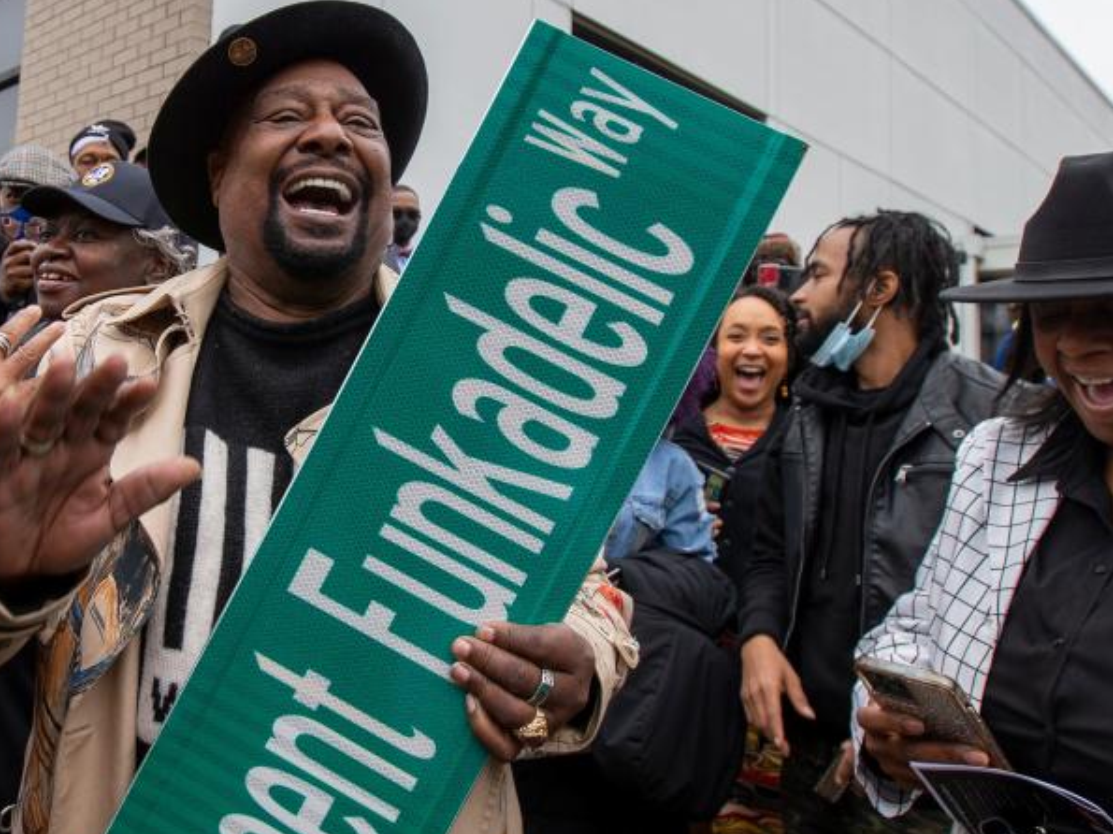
### Along whichever side is longest, how long is the smartphone in hand? No need to be exact. Say it as you would aloud.
one hundred fifty-three millimetres

### Set the gripper width for the black fedora hat near x=262, y=62: how wide is it? No need to be exact. Say it as you would aloud.
two hundred fifty-three millimetres

### Say which is nearer to the lens: the baseball cap near x=103, y=197 or the black fedora hat near x=262, y=62.
the black fedora hat

### Distance between the baseball cap near x=103, y=197 and the black fedora hat near x=262, y=62 please
No need to be exact. Say it as you would aloud.
four hundred fifty-seven millimetres

